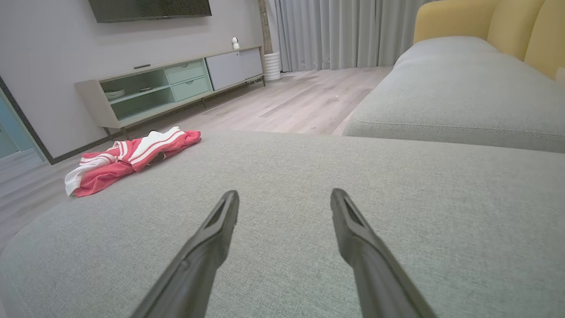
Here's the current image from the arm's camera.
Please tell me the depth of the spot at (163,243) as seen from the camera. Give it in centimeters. approx. 24 cm
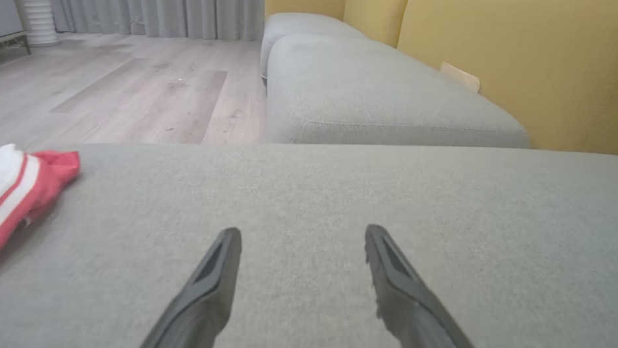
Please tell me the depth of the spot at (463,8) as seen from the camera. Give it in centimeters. approx. 110 cm
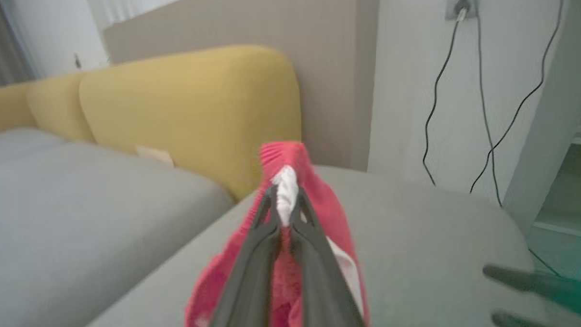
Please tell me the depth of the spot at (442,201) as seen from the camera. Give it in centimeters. approx. 46 cm
